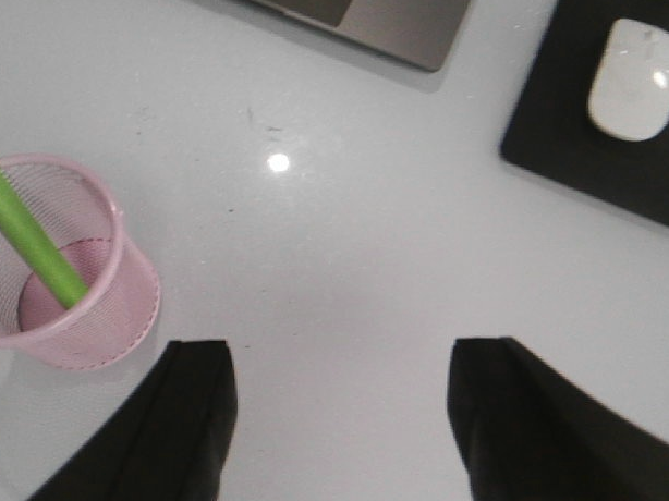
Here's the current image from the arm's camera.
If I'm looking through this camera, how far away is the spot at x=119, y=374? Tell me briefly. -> Approximately 31.5 cm.
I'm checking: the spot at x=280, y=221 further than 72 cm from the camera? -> No
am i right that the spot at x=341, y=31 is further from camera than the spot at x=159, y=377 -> Yes
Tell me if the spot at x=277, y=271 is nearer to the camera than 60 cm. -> Yes
